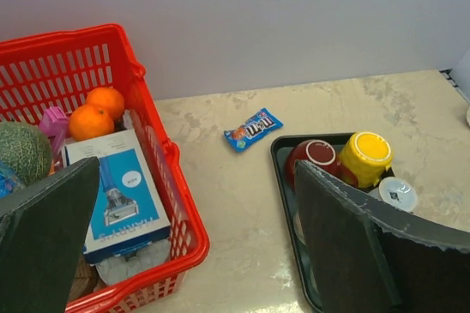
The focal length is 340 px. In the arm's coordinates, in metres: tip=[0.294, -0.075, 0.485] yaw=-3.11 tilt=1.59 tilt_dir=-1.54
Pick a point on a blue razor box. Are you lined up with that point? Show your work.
Blue razor box: pixel (116, 193)
Spot straight below the gripper: below the picture
Error right in the picture: about -0.123 m
Error up in the picture: about 0.160 m
Picture right, in the arm's axes = (cos(yaw), sin(yaw)) = (cos(-3.11), sin(-3.11)) = (-1.000, -0.032)
Picture up, in the arm's axes = (-sin(yaw), cos(yaw)) = (0.032, -1.000)
Move = error right * picture right + error up * picture up = -0.123 * (-1.000, -0.032) + 0.160 * (0.032, -1.000) = (0.128, -0.156) m
Target = tip + move = (0.294, -0.075) + (0.128, -0.156) = (0.422, -0.231) m
Distance to move = sqrt(0.128^2 + (-0.156)^2) = 0.202 m
Lined up (within 0.02 m)? 0.202 >= 0.02, so no
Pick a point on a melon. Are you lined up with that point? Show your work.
Melon: pixel (11, 148)
Spot straight below the gripper: below the picture
Error right in the picture: about -0.268 m
Error up in the picture: about 0.198 m
Picture right, in the arm's axes = (cos(yaw), sin(yaw)) = (cos(-3.11), sin(-3.11)) = (-1.000, -0.032)
Picture up, in the arm's axes = (-sin(yaw), cos(yaw)) = (0.032, -1.000)
Move = error right * picture right + error up * picture up = -0.268 * (-1.000, -0.032) + 0.198 * (0.032, -1.000) = (0.274, -0.189) m
Target = tip + move = (0.294, -0.075) + (0.274, -0.189) = (0.568, -0.264) m
Distance to move = sqrt(0.274^2 + (-0.189)^2) = 0.333 m
Lined up (within 0.02 m)? 0.333 >= 0.02, so no
